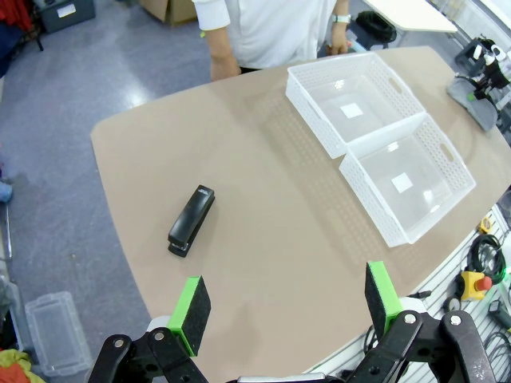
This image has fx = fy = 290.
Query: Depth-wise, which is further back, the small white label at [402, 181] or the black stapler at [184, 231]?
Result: The small white label
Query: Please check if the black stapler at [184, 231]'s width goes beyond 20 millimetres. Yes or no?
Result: Yes
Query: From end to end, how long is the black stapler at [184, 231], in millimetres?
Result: 120 millimetres
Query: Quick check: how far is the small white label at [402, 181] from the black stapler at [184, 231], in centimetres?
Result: 47 centimetres
